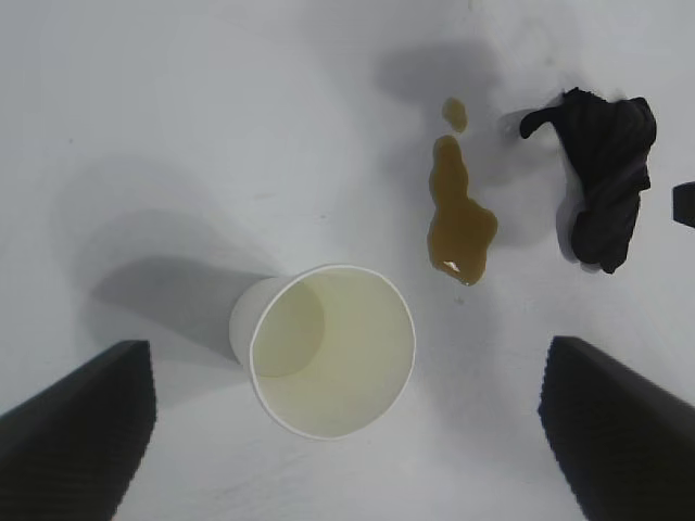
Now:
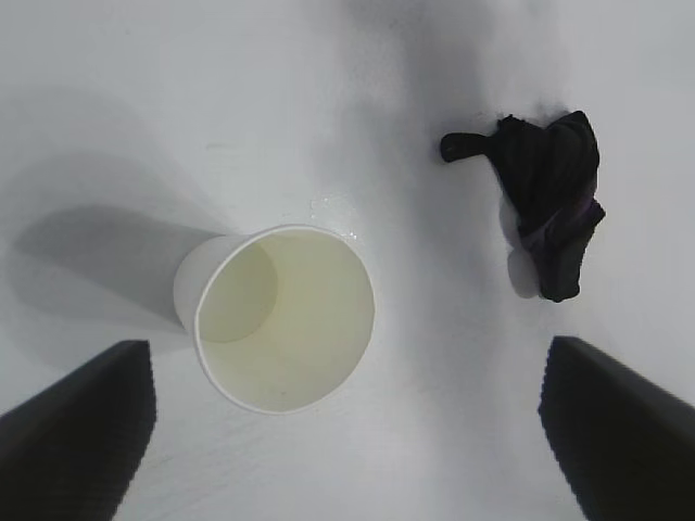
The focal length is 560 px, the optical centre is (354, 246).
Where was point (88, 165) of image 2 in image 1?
[151, 221]
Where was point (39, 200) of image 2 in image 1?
[110, 254]
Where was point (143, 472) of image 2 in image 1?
[209, 503]
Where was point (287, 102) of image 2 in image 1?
[324, 151]
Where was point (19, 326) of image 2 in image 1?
hidden
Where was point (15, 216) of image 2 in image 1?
[90, 270]
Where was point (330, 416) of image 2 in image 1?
[382, 446]
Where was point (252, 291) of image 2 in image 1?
[301, 327]
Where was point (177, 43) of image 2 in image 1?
[224, 108]
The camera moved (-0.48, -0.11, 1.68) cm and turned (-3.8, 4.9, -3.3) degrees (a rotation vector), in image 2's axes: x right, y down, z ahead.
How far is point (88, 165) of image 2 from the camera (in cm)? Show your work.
Match in image 1: (151, 221)
Lens distortion: small
Corrected for the turn = (151, 221) rotated by (3.8, -4.9, 3.3) degrees = (97, 168)
Parallax in x = 97 - 88 = 9 px, too small to triangulate
Estimated depth ~ 22.8 cm
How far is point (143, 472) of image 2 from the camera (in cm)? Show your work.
Match in image 1: (209, 503)
Lens distortion: small
Corrected for the turn = (209, 503) rotated by (3.8, -4.9, 3.3) degrees = (148, 455)
Parallax in y = 455 - 472 = -17 px
Pixels from centre = 455 - 246 = 209 px
Depth = (focal length * move down - pixels from centre * move ahead) / parallax = (560 * (-0.11) - 209 * 1.68) / (-17) = (-61.6 - 351.12) / (-17) = -412.72 / (-17) = 24.3 cm
